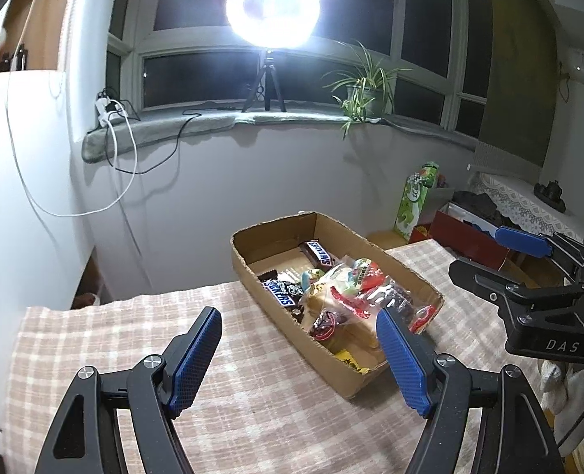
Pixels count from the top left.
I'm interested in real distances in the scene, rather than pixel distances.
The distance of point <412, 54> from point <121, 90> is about 70.7 in.
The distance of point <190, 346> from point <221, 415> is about 6.5 in.
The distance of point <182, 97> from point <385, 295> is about 52.2 in.
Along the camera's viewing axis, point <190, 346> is 3.3 in out.
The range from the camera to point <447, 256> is 16.8 in.
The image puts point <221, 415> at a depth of 7.4 in.
